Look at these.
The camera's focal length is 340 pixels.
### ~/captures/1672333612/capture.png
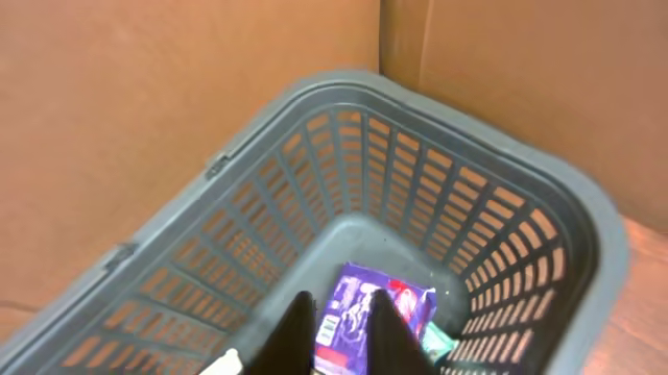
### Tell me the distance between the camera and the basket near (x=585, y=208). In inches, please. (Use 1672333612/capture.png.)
9.4 inches.

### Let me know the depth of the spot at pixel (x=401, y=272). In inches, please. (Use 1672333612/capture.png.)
19.0 inches.

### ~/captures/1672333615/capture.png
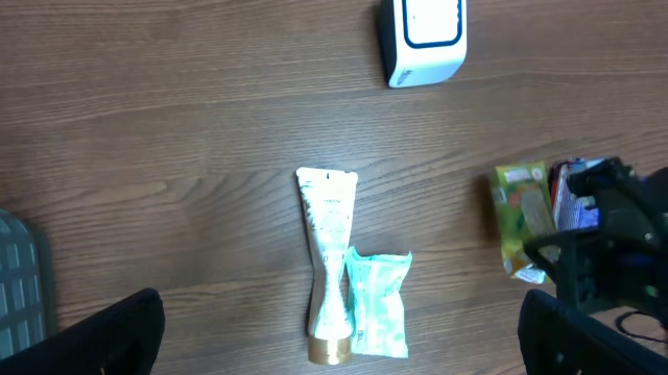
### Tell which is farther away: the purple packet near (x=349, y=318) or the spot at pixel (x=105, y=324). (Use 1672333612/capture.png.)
The purple packet near (x=349, y=318).

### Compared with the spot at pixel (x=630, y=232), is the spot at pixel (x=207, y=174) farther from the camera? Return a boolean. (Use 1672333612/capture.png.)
False

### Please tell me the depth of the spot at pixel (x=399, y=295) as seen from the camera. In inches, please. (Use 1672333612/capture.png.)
15.8 inches.

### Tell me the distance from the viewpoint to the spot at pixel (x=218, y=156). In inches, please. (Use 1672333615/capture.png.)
15.8 inches.

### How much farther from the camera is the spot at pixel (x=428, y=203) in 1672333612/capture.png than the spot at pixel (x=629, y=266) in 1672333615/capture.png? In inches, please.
4.8 inches.

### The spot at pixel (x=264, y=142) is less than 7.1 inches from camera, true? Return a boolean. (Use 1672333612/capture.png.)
False

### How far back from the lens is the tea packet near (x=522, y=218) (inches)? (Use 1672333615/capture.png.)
15.3 inches.

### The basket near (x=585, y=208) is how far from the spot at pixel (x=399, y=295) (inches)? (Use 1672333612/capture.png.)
8.7 inches.

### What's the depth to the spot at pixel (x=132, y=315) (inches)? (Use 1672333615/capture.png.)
3.2 inches.

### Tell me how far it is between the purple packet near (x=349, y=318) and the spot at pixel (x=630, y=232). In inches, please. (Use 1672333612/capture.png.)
17.6 inches.

